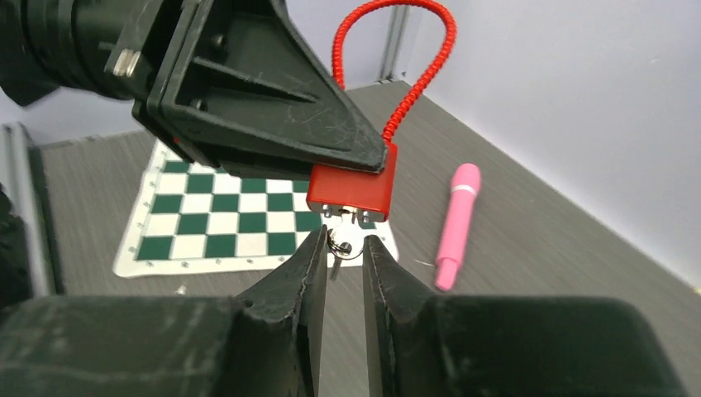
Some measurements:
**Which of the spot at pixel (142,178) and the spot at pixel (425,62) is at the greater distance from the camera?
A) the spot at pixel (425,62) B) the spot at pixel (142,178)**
A) the spot at pixel (425,62)

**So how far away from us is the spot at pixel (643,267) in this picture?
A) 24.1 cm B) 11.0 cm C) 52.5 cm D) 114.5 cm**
C) 52.5 cm

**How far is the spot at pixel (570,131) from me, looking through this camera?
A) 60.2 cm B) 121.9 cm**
A) 60.2 cm

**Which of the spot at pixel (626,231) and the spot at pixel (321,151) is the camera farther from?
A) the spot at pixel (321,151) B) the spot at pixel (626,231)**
B) the spot at pixel (626,231)

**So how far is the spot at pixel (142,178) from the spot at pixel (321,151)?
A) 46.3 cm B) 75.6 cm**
A) 46.3 cm

